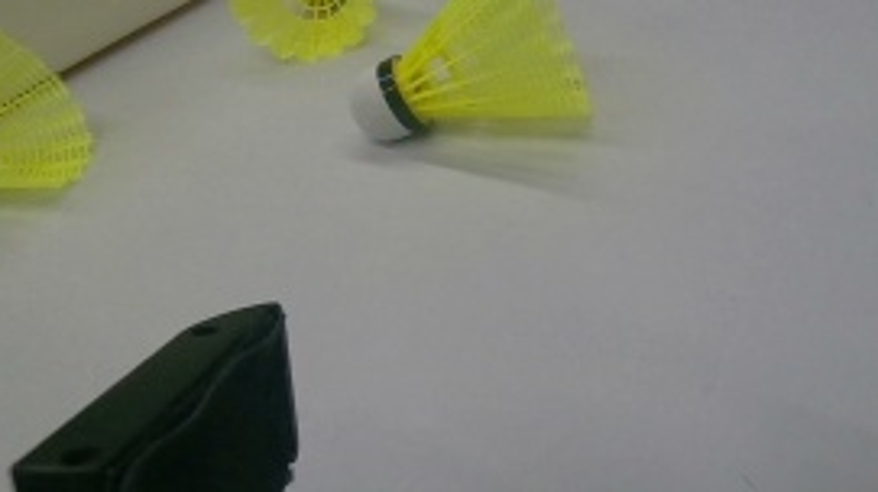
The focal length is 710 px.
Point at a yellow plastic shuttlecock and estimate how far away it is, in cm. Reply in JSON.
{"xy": [490, 66], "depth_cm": 22.7}
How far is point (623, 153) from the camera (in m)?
0.232
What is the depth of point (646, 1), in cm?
31.3
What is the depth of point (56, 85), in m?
0.280
